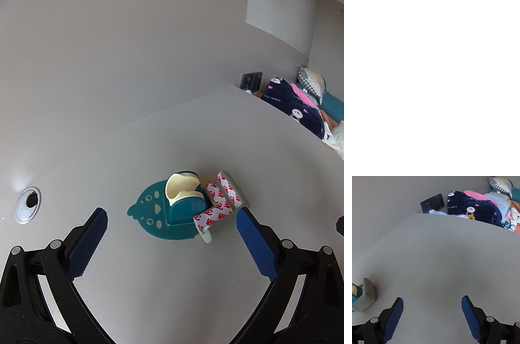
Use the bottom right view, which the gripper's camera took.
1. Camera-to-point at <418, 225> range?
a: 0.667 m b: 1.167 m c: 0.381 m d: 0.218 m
c
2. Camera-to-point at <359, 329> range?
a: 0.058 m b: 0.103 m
a
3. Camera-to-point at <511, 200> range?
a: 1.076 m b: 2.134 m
a
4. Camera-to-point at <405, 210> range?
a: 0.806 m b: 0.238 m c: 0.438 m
c
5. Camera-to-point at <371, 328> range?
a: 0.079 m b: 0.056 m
b
